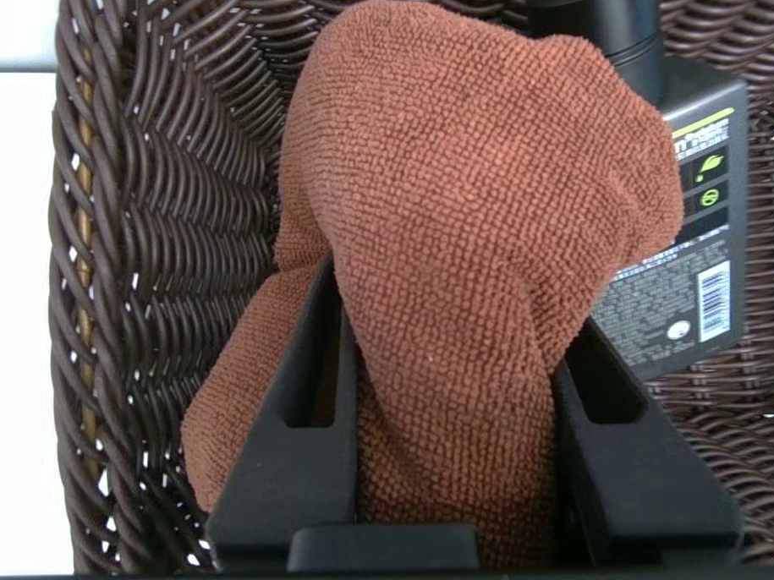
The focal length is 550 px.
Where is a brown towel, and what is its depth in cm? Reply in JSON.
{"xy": [476, 224], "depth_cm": 7.3}
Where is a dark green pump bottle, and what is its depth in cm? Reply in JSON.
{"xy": [688, 250], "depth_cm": 16.4}
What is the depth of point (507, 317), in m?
0.073
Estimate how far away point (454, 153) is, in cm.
7.7
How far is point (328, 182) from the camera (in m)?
0.084
